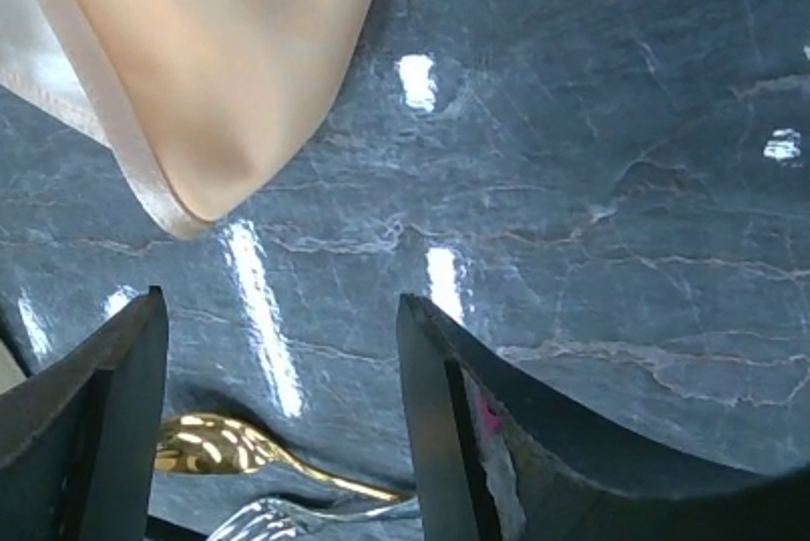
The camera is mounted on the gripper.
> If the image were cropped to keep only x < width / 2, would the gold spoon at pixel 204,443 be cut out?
no
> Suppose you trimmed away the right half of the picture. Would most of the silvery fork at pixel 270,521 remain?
yes
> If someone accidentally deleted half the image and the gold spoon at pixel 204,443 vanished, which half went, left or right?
left
